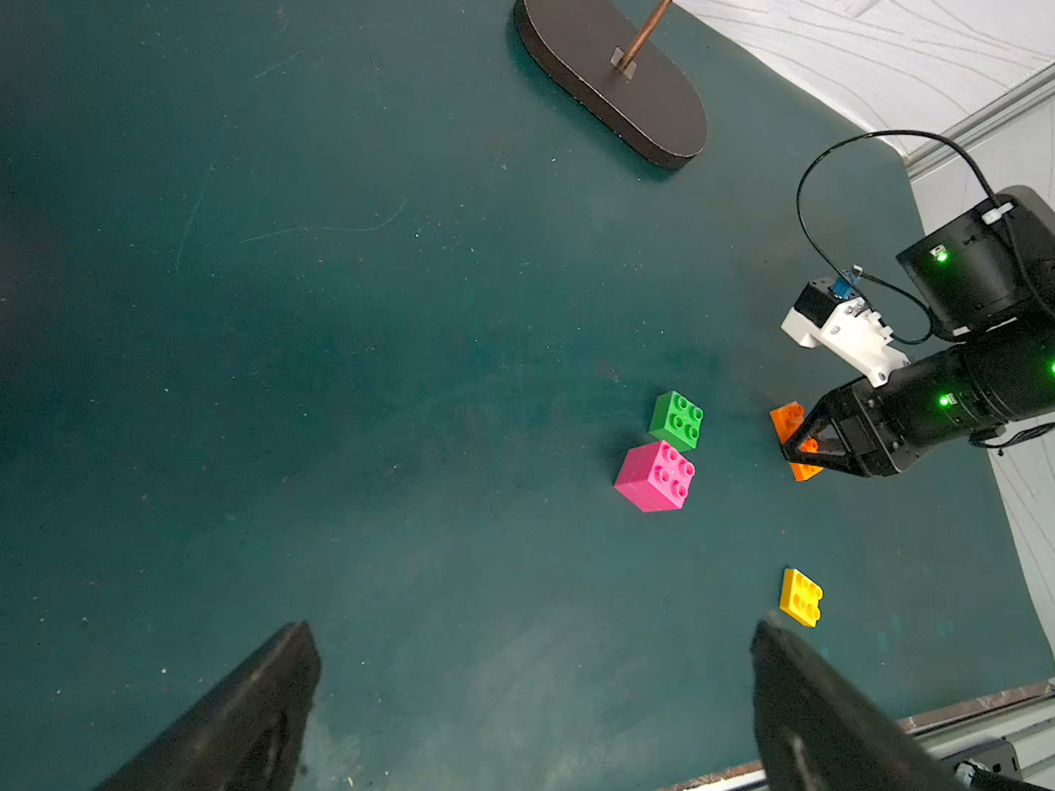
What 3D move in camera directions (left/right, up/down, forward/back) takes the pink brick at (657, 473) to the position of the green square brick at (676, 419)?
25 millimetres right; 29 millimetres up; 46 millimetres forward

Considering only width, is the pink brick at (657, 473) too wide to pass between fingers opened to 28 millimetres? Reply YES or NO.
YES

